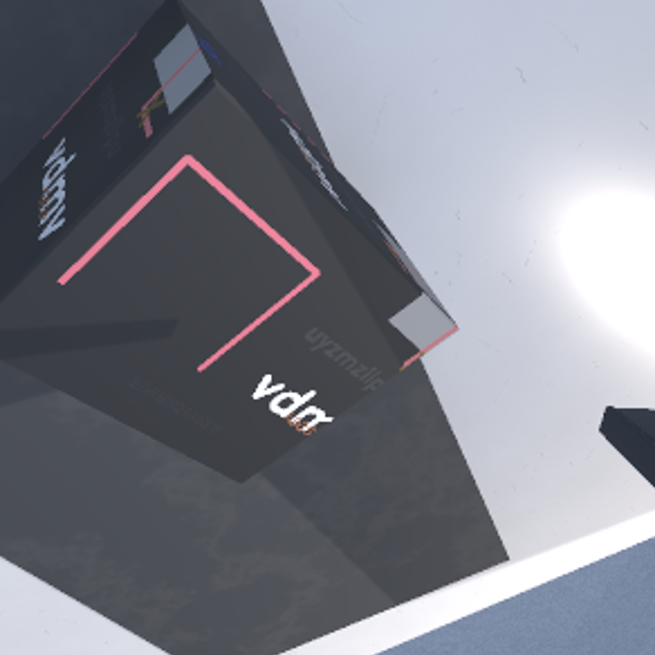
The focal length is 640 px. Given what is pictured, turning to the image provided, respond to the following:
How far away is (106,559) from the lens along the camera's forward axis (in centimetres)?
31.5

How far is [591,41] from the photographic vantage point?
8.31 inches

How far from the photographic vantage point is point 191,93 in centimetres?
11.7

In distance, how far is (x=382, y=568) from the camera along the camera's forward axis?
1.316 ft

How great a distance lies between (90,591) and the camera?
12.98 inches

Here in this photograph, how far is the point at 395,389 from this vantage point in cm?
29.1

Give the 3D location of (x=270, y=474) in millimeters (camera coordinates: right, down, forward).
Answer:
(-28, 70, 306)

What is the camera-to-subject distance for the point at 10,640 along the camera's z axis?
0.345 metres

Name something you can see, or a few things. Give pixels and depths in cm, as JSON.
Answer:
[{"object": "box", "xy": [194, 261], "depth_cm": 13.7}]

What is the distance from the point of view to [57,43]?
0.512ft
